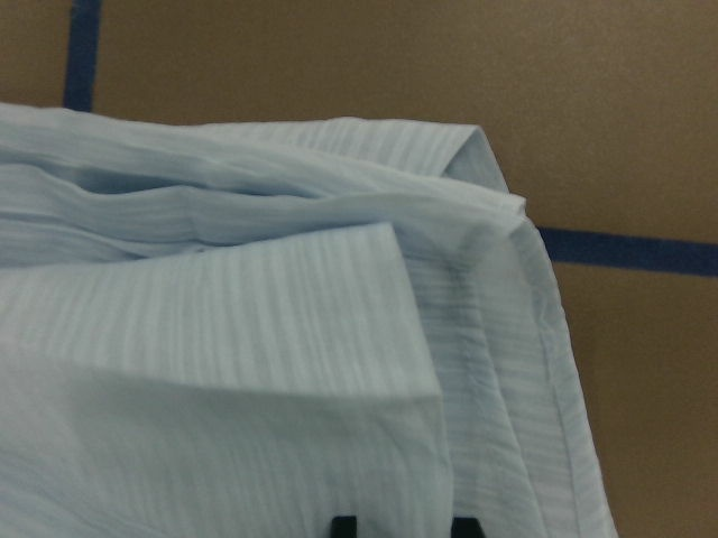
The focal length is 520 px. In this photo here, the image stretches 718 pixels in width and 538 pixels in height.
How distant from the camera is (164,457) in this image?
14.6 centimetres

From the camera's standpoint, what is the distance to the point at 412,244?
0.482 ft

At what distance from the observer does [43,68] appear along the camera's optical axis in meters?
0.167

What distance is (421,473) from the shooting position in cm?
14.6

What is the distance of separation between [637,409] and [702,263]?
4.7 cm

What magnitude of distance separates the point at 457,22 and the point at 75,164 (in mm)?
122

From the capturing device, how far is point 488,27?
6.27 inches

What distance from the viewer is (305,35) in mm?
162

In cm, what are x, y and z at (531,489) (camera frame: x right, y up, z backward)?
(4.9, -6.4, -15.0)

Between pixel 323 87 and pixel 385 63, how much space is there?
21 millimetres

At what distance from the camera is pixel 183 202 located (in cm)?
14.9

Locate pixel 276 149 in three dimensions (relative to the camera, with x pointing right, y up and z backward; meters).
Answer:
(-0.024, 0.033, -0.146)

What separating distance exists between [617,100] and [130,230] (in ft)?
0.495

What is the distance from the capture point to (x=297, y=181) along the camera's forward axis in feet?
0.474

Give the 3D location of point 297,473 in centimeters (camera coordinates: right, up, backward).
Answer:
(-1.8, -5.9, -14.7)

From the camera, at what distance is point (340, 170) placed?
14.3cm

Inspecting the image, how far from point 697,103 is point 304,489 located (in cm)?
16.2

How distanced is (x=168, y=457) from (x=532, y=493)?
4.11 inches
